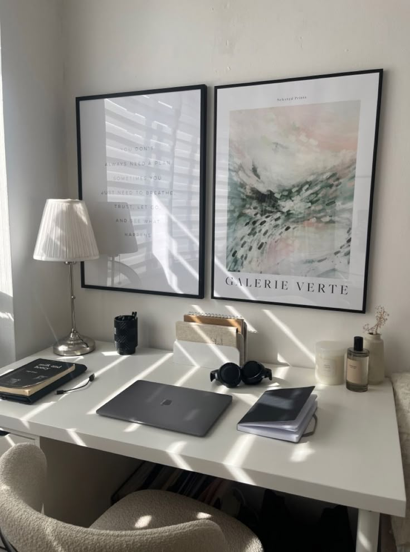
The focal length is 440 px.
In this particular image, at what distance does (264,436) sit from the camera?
1182 millimetres

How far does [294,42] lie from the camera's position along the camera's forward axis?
1526 mm

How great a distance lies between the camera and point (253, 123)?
1601 mm

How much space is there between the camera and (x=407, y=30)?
4.58ft

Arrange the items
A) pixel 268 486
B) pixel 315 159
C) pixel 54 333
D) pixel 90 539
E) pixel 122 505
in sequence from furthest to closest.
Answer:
pixel 54 333
pixel 315 159
pixel 122 505
pixel 268 486
pixel 90 539

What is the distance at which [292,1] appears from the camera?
151 centimetres

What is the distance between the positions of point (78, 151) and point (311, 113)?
0.98 m

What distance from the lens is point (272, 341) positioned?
171 cm

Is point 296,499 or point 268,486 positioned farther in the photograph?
point 296,499

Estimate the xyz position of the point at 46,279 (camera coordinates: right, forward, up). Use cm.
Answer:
(-68, 189, -1)

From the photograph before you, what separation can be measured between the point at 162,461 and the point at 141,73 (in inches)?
56.1

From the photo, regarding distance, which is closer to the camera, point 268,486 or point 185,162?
point 268,486

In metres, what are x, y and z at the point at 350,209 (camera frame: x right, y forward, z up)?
(0.50, 1.52, 0.23)

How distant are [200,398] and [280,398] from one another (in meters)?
0.24

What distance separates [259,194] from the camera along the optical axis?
1625mm

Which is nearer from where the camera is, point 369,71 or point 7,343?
point 369,71

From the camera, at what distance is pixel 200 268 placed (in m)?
1.75

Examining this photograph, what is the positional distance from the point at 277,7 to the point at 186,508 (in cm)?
163

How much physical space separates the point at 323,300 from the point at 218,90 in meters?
0.86

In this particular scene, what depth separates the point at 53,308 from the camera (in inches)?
76.6

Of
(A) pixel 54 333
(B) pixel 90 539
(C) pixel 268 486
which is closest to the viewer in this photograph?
(B) pixel 90 539

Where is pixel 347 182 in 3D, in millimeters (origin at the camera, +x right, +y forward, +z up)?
(484, 1511, 319)

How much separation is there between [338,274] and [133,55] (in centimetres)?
116
